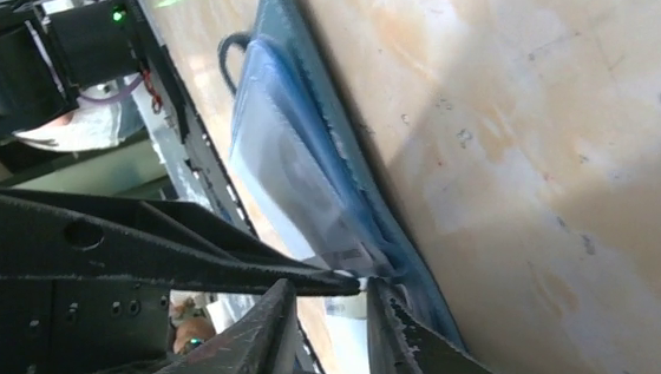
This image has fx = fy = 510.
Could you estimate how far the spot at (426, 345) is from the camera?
Its depth is about 9.2 centimeters.

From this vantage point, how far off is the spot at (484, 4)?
Its depth is about 7.5 centimeters.

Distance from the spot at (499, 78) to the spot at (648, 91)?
Around 2.4 centimeters.

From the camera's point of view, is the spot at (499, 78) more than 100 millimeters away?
Nope.

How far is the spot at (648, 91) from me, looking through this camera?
That's 5.6 centimeters.

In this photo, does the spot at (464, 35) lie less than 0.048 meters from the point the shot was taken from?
Nope.

